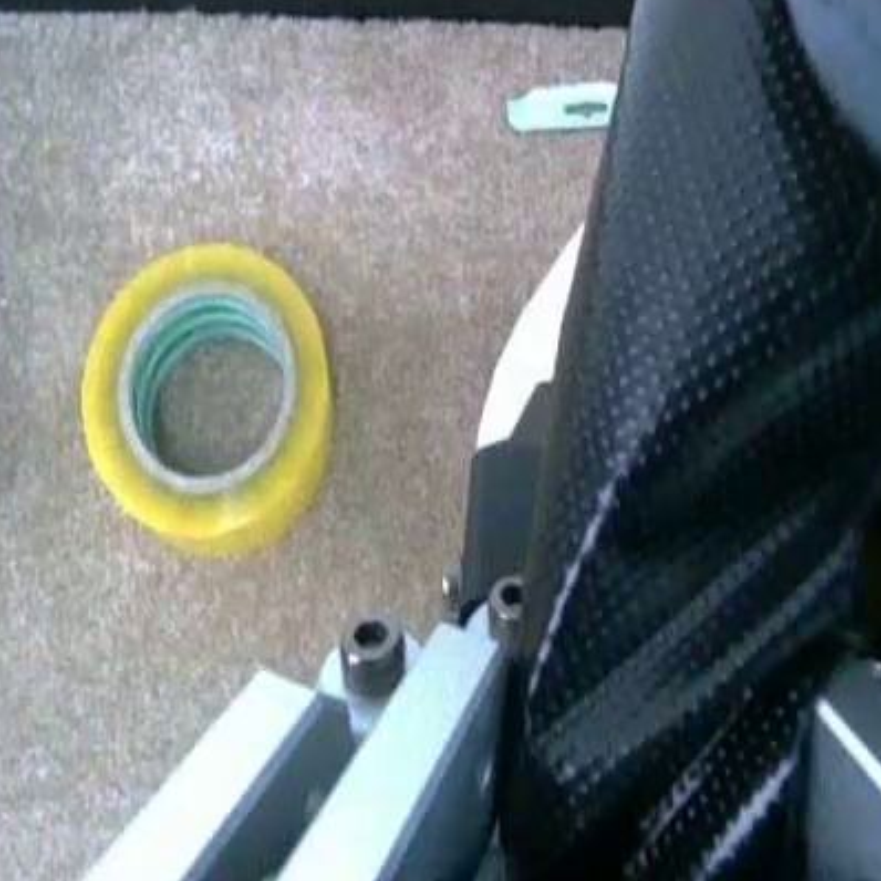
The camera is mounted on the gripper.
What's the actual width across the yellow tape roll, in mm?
121

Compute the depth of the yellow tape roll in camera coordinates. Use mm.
377

